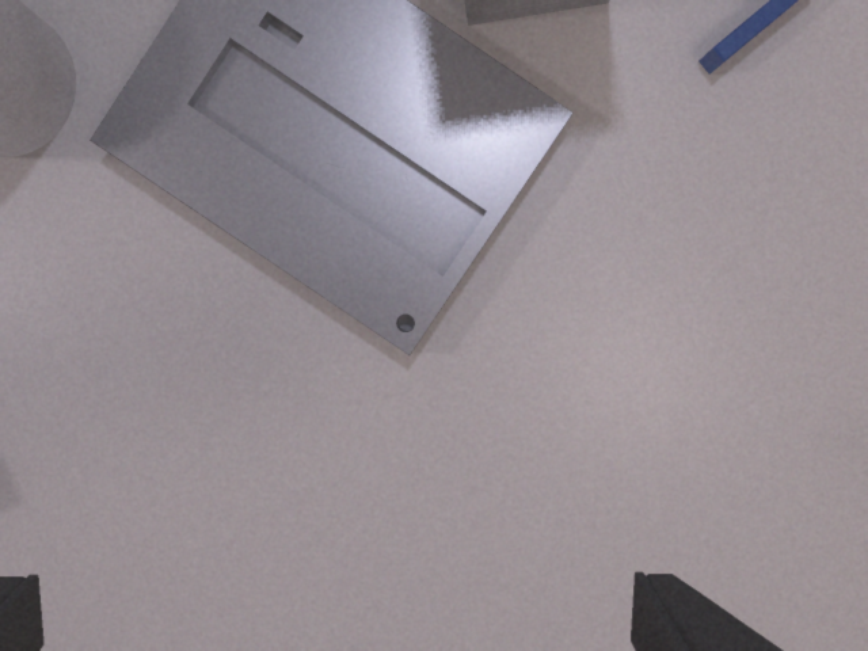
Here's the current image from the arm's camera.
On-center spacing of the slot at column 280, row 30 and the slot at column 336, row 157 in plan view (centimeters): 5.9
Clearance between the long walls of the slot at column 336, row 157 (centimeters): 3.4
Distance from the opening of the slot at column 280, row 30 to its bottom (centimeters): 1.1
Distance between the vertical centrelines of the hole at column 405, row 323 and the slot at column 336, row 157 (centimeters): 7.7
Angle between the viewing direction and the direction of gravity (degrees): 3
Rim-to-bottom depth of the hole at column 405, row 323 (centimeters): 1.6
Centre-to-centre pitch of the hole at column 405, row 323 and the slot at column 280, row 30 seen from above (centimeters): 13.6
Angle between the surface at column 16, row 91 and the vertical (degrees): 3
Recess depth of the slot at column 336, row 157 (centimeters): 0.8
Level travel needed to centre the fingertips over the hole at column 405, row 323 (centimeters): 3.5
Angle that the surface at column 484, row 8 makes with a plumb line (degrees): 0
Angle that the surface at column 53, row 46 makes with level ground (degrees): 86
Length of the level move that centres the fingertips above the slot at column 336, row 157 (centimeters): 11.1
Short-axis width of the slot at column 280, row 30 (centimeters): 0.7
